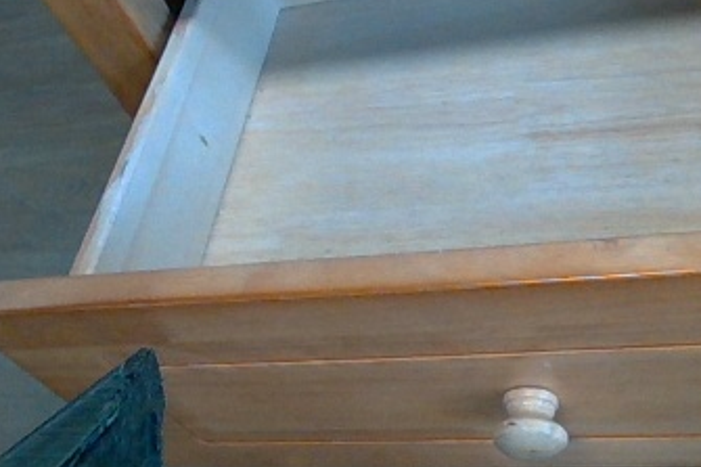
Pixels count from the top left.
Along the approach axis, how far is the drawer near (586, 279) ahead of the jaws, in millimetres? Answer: 110
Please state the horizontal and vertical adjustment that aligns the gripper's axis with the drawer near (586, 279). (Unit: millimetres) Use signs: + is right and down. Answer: (38, 68)
